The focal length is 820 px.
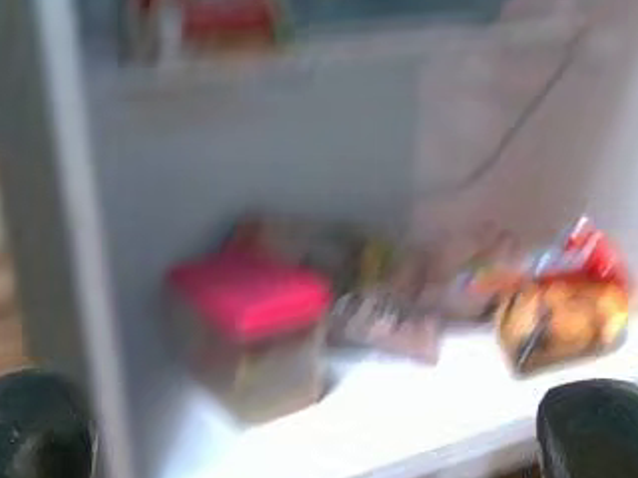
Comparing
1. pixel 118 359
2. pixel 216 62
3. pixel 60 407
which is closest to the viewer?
pixel 60 407

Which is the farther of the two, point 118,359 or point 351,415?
point 351,415

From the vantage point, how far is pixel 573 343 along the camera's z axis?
19.02 inches

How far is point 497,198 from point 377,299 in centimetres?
14.8

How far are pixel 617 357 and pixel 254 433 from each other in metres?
0.23

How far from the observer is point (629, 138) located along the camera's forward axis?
0.51m

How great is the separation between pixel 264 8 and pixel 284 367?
18.2 centimetres

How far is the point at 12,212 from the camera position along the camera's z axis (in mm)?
265

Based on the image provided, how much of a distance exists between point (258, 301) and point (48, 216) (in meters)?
0.17

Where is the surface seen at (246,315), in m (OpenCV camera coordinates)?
(-0.038, 0.040, 0.415)

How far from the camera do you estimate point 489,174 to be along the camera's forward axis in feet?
1.99

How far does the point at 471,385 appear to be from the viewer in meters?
0.47

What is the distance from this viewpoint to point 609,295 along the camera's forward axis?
0.51 meters

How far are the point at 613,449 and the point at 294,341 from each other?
35.0cm

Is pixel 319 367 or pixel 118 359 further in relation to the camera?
pixel 319 367

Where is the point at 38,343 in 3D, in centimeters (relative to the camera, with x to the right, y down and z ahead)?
(-10.1, 3.8, 28.3)

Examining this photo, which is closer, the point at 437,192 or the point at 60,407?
the point at 60,407

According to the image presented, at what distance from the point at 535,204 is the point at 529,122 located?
0.06 meters

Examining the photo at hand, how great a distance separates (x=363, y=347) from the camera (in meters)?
0.50

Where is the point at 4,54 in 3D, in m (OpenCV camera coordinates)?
(-0.098, -0.058, 0.252)

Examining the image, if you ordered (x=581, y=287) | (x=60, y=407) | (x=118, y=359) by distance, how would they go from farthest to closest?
1. (x=581, y=287)
2. (x=118, y=359)
3. (x=60, y=407)

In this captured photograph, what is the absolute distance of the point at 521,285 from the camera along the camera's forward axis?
0.51 meters

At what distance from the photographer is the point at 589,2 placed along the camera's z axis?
52.3cm
